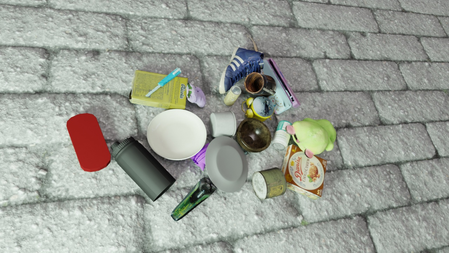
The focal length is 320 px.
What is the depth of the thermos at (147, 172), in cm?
91.2
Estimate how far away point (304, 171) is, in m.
1.08
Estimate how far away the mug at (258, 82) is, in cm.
113.7
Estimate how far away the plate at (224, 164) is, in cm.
100.0
